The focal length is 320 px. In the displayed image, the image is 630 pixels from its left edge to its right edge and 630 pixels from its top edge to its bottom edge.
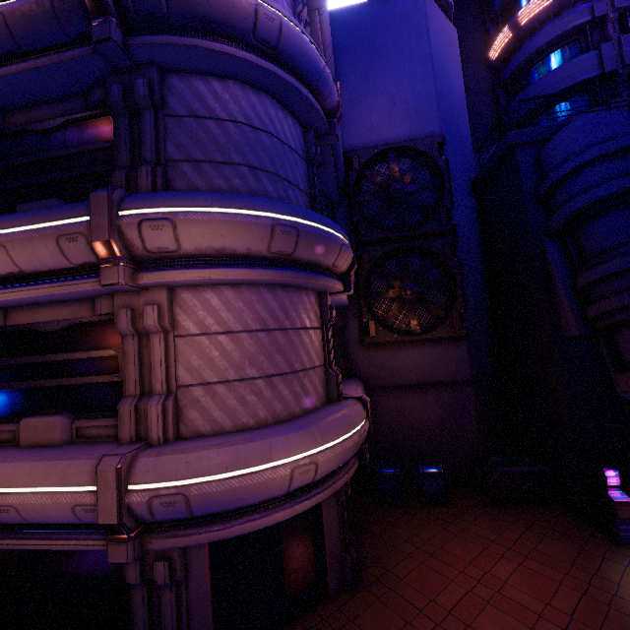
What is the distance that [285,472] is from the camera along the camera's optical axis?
18.9ft

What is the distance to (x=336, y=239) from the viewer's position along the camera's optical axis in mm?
7480

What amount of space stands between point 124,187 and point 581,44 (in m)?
23.8

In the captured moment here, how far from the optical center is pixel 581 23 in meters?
16.3

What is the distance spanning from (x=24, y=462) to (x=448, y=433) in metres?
13.2

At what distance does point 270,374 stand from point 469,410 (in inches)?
389

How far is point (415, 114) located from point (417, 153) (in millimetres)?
2270

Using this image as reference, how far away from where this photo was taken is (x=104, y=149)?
23.6 ft

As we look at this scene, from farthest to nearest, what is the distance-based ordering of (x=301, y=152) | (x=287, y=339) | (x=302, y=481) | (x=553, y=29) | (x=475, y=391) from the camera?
(x=553, y=29) → (x=475, y=391) → (x=301, y=152) → (x=287, y=339) → (x=302, y=481)

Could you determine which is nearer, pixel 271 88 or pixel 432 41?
pixel 271 88

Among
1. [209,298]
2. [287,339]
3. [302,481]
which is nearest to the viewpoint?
[302,481]

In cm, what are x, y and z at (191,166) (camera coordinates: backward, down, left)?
(-670, -315, 263)

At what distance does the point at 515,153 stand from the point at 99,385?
597 inches

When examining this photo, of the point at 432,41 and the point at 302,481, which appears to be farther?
the point at 432,41

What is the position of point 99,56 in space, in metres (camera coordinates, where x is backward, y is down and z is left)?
(-6.33, -5.19, 4.32)

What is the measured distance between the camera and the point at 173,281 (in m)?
5.88

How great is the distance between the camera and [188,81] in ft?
22.5

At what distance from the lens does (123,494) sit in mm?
5164

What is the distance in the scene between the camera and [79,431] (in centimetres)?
657

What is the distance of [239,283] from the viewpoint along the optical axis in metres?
6.64

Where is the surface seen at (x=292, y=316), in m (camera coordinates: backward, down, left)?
(-7.43, 0.03, 0.52)

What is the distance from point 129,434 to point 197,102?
23.0 feet

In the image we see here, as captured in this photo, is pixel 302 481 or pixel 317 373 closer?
pixel 302 481
